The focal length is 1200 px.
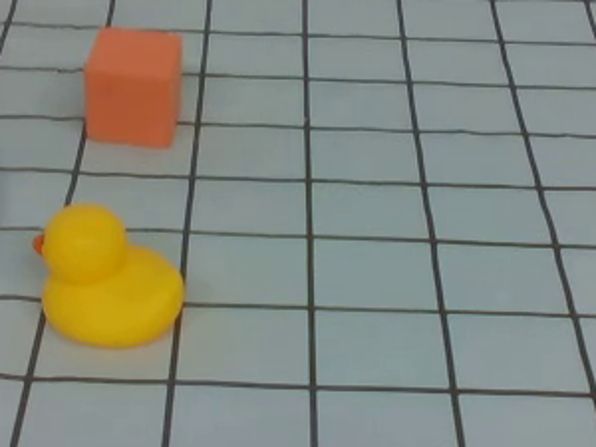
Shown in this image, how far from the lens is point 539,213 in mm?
497

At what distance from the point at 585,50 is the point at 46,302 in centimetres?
31.4

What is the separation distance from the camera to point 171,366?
1.358 feet

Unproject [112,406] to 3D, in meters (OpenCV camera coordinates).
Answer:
(-0.062, 0.061, 0.398)

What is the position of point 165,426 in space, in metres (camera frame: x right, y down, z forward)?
(-0.044, 0.067, 0.393)

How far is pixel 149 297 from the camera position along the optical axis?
0.417 meters

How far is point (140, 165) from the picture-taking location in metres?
0.506

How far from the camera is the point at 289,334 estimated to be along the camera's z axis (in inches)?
16.96

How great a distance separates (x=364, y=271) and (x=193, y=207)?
0.076 m

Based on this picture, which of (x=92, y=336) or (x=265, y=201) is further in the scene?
(x=265, y=201)

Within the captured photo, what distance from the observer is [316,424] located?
1.306 ft

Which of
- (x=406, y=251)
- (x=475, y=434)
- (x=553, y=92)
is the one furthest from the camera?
(x=553, y=92)

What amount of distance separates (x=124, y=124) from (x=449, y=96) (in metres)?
0.154

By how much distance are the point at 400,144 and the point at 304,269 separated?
0.319 ft

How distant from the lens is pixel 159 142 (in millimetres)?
515

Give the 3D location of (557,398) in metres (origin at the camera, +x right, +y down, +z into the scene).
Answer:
(0.090, 0.061, 0.416)

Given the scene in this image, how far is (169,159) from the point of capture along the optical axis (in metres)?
0.511

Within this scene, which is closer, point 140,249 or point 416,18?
point 140,249

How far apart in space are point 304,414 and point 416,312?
2.67 inches

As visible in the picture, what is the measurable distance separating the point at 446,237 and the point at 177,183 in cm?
11.2

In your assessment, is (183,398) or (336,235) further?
(336,235)

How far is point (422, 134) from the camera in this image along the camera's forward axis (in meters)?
0.536

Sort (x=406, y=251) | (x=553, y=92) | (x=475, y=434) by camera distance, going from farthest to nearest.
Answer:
1. (x=553, y=92)
2. (x=406, y=251)
3. (x=475, y=434)
